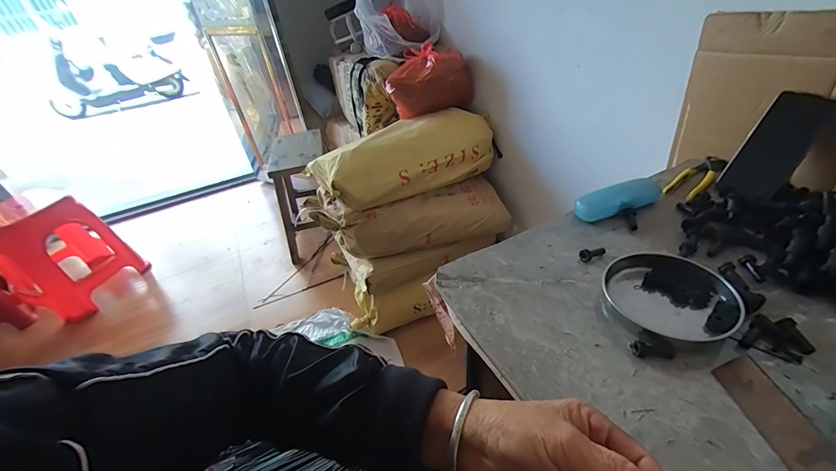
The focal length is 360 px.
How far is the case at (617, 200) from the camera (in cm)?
59.8
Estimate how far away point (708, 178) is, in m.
0.635
